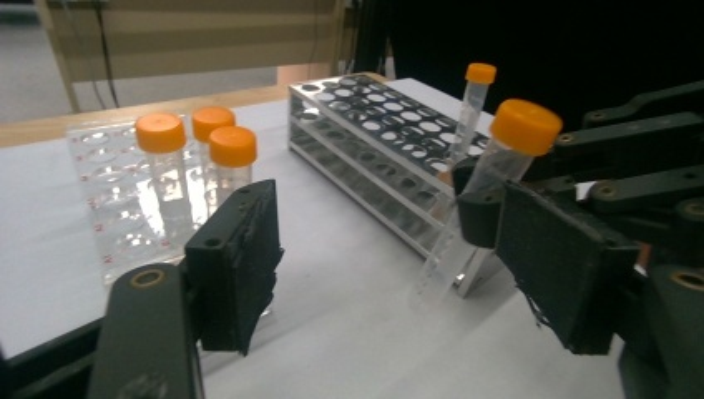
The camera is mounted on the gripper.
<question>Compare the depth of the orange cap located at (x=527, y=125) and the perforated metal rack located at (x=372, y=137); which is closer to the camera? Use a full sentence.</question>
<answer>In the comparison between the orange cap located at (x=527, y=125) and the perforated metal rack located at (x=372, y=137), the closer to the camera is the orange cap.</answer>
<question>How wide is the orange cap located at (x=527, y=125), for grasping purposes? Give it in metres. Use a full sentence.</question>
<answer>The estimated width of the orange cap located at (x=527, y=125) is 0.020 metres.</answer>
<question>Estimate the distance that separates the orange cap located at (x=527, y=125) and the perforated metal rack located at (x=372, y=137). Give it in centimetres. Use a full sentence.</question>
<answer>The 3D distance between the orange cap located at (x=527, y=125) and the perforated metal rack located at (x=372, y=137) comes to 18.1 centimetres.</answer>
